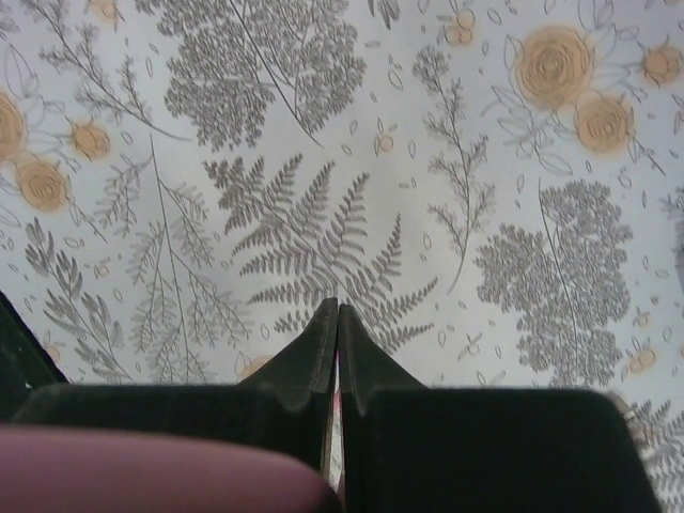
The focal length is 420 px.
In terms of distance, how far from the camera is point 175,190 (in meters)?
0.234

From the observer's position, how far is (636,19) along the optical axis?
0.209 m

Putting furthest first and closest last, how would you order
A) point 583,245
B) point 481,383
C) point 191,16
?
point 481,383, point 583,245, point 191,16

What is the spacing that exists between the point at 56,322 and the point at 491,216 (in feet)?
0.872

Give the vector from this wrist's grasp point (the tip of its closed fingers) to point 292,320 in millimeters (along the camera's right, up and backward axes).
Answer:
(-28, -16, -101)

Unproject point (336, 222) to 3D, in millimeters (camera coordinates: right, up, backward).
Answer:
(-4, 21, -236)

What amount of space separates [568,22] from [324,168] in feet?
0.471

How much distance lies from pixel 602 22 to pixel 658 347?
0.187 meters

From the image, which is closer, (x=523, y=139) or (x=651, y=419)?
(x=523, y=139)

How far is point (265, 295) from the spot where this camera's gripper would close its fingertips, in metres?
0.107

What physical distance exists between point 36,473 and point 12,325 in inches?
11.34

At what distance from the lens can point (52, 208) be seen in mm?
238

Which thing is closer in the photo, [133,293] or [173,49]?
[173,49]

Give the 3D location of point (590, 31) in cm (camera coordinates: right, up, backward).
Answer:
(12.6, 11.6, -21.0)

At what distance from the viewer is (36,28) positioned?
0.216 meters

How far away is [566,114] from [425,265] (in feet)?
0.357

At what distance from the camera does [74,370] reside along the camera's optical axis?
0.261 m

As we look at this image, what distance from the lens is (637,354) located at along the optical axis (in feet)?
0.823

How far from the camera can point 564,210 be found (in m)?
0.232

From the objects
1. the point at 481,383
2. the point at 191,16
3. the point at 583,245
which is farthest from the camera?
the point at 481,383

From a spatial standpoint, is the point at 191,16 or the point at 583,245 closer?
the point at 191,16

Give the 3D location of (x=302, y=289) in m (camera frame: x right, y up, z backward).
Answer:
(-0.023, -0.016, -0.246)

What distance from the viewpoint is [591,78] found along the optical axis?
216 mm

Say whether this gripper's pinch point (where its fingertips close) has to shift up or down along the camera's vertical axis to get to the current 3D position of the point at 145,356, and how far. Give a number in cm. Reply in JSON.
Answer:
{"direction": "down", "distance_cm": 4.0}

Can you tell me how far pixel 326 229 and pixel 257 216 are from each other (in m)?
0.040

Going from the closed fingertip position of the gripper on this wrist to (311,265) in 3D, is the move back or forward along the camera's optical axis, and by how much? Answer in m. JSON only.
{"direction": "forward", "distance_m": 0.093}

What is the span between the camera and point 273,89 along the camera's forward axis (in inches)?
8.67
